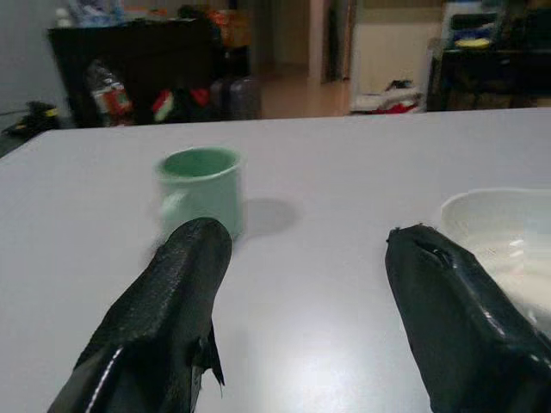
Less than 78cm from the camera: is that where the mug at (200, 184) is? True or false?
True

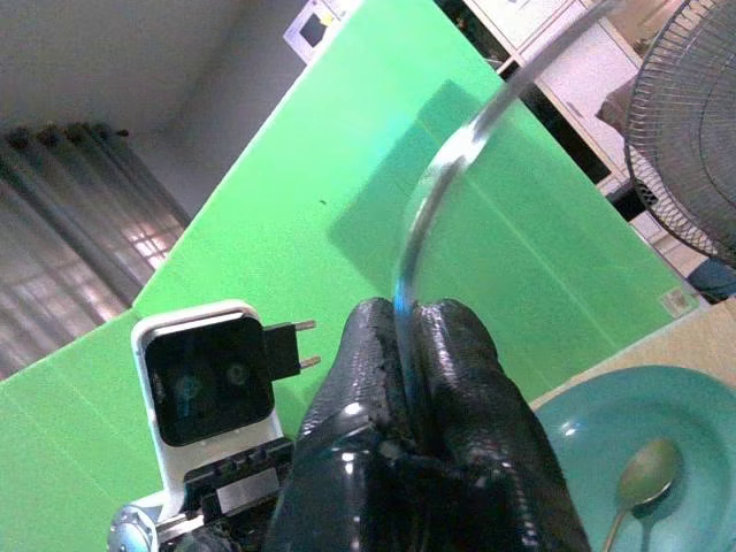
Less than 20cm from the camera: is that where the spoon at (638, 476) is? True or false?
False

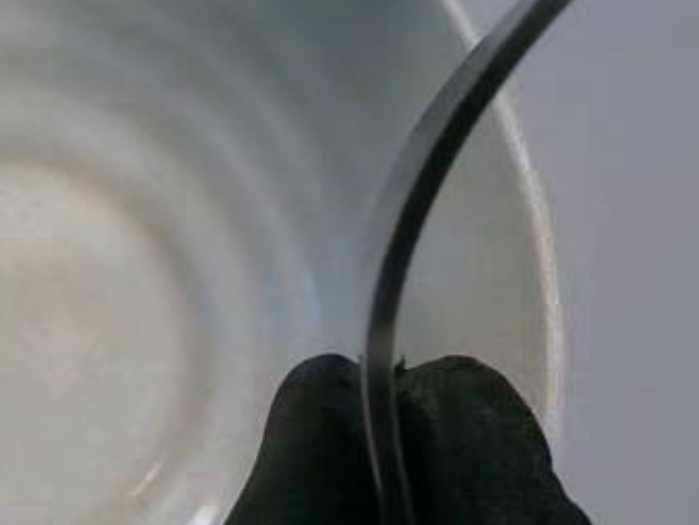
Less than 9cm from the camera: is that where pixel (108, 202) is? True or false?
False

